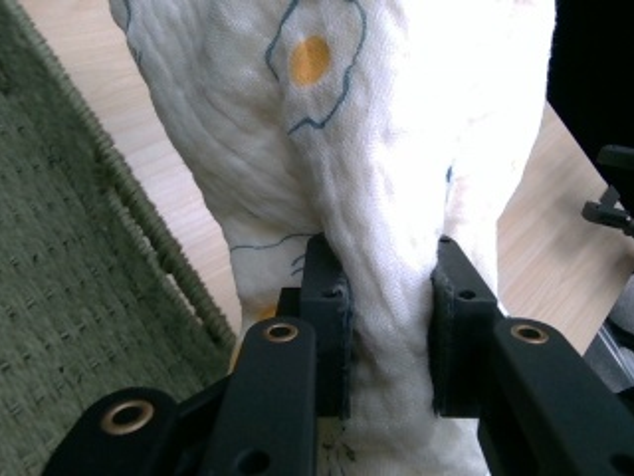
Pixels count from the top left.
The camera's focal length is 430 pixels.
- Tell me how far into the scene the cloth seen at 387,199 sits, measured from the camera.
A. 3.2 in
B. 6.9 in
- A. 3.2 in
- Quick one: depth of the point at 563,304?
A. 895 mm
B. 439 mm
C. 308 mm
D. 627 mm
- B. 439 mm
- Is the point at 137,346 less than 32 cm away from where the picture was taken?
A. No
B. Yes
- B. Yes
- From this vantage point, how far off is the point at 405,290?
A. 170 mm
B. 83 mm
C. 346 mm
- B. 83 mm
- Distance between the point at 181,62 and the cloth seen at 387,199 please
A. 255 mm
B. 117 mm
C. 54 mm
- C. 54 mm
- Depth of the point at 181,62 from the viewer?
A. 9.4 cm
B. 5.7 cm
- A. 9.4 cm
